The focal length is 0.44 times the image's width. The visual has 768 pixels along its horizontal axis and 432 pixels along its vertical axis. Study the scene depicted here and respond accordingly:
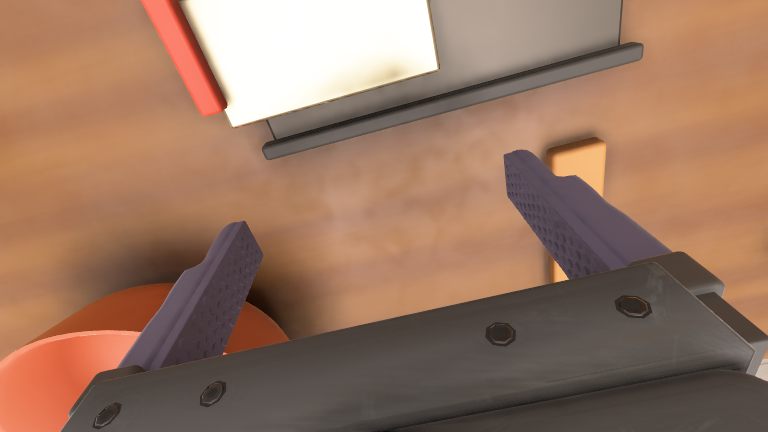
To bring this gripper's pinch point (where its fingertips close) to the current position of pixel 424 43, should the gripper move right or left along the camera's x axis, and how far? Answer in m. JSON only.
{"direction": "right", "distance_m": 0.021}

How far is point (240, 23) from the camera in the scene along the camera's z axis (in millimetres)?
143

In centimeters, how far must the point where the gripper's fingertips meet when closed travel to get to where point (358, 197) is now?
6.6

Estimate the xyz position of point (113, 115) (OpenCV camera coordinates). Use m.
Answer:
(-0.142, -0.053, 0.186)

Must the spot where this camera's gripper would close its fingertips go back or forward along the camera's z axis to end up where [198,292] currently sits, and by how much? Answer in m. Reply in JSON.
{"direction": "back", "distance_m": 0.038}

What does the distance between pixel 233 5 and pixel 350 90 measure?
0.055m

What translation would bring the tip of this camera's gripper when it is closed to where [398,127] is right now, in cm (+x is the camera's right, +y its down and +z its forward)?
(1.2, -4.5, 4.3)

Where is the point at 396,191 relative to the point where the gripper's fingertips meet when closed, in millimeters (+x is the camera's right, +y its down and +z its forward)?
(11, -11, 64)

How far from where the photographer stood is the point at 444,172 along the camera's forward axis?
0.211 meters

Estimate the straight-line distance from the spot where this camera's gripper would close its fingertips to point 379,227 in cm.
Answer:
7.7

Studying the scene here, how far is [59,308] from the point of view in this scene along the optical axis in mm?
252

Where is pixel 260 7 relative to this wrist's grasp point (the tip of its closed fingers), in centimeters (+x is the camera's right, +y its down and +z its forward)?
(-4.5, -7.9, -1.2)

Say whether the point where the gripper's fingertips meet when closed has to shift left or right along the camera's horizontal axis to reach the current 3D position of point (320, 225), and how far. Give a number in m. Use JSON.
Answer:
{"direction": "left", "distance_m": 0.037}

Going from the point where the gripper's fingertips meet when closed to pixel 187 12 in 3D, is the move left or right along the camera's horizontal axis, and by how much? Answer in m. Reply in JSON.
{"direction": "left", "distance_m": 0.074}

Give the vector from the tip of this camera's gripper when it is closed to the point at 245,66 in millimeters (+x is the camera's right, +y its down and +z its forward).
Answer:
(-56, -60, -1)

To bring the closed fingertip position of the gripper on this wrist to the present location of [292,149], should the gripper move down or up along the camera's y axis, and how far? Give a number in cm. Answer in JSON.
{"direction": "up", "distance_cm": 3.0}

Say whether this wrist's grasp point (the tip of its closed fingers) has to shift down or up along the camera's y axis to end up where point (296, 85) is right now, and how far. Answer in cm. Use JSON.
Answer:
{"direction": "up", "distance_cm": 5.4}

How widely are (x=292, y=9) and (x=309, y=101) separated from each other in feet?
0.118

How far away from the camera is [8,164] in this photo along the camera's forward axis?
0.197m

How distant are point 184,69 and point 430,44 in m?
0.101
